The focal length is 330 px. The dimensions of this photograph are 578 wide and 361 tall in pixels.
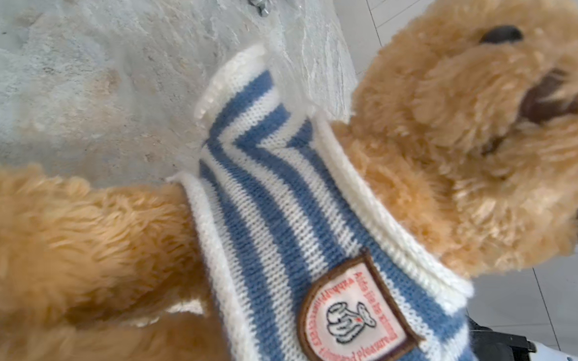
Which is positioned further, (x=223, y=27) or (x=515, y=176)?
(x=223, y=27)

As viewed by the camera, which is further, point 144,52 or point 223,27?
point 223,27

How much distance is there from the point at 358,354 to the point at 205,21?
1.152ft

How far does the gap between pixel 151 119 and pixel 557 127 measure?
0.816 feet

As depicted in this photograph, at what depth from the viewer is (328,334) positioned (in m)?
0.101

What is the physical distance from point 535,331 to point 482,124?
74.3cm

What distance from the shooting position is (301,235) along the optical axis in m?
0.113

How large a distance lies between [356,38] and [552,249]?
699 millimetres

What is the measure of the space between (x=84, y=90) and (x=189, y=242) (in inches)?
6.67

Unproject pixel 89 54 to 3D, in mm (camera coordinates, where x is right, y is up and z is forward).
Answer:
(-149, 87, 237)

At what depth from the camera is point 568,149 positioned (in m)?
0.113

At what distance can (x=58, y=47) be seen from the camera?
0.219 m

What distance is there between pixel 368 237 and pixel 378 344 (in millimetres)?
32

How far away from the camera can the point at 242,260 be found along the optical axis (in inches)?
4.18

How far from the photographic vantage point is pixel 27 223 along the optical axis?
9.2cm

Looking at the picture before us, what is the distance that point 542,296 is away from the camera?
2.173 ft

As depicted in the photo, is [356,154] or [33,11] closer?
[356,154]

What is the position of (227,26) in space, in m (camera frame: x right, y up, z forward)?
(-0.075, 0.165, 0.392)

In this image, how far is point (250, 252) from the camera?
10.8 centimetres

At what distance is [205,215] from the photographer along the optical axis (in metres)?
0.113

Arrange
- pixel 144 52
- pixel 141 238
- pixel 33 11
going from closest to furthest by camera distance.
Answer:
1. pixel 141 238
2. pixel 33 11
3. pixel 144 52

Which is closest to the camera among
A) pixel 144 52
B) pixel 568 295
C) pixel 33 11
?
pixel 33 11

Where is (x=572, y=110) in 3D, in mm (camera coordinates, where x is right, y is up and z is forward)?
(86, 19, 115)
